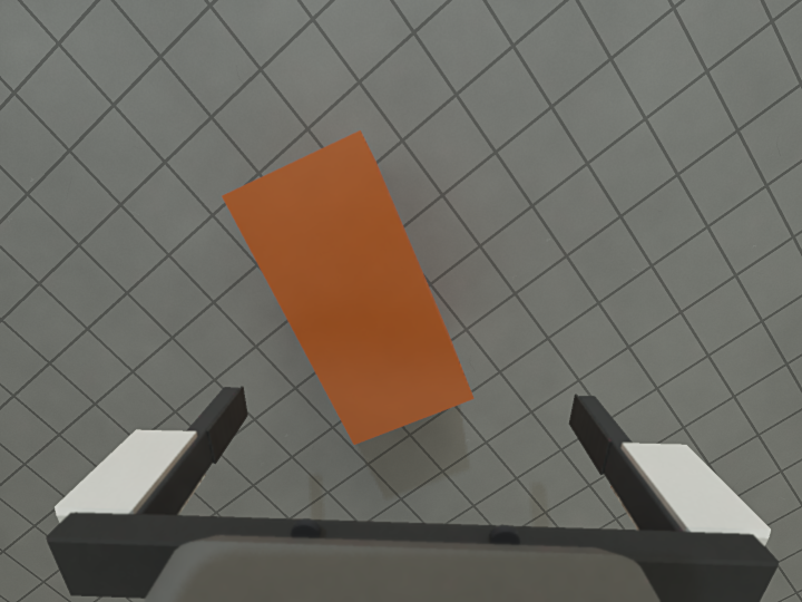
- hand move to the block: left 18 mm, up 34 mm, forward 14 mm
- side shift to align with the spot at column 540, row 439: right 76 mm
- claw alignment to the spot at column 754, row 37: right 151 mm, up 124 mm
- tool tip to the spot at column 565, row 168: 136 mm
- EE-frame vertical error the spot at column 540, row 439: down 76 mm
